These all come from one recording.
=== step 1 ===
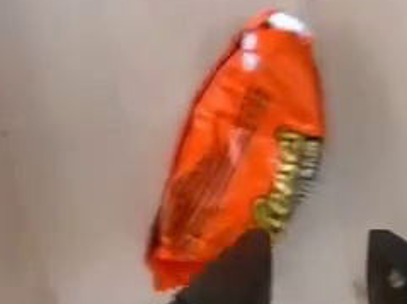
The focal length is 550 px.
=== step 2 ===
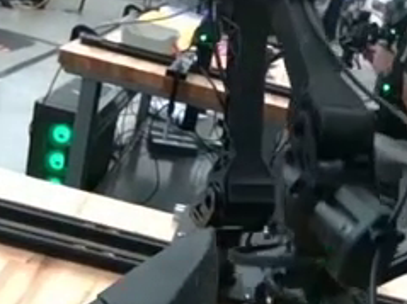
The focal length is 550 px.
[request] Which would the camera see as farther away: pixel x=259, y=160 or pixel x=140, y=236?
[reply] I'd go with pixel x=140, y=236.
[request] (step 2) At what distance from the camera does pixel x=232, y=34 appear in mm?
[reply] Pixel x=232, y=34 sits about 650 millimeters away.
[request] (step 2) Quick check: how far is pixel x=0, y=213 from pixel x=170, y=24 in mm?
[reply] 1510 millimeters
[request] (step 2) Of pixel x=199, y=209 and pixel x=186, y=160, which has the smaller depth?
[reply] pixel x=199, y=209
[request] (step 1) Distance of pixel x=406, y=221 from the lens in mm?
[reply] It's roughly 174 millimeters from the lens.
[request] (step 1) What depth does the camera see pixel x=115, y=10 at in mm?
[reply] 147 millimeters.
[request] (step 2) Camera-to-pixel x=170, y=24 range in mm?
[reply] Its depth is about 2159 millimeters.
